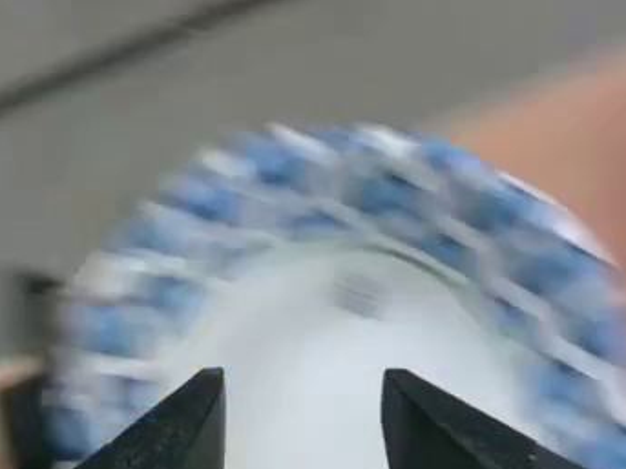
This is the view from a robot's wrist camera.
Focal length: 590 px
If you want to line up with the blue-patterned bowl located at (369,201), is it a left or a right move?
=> Right, I think.
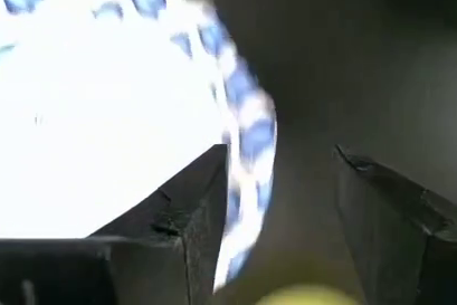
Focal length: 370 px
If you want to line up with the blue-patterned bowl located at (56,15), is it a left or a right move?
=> Left, I think.
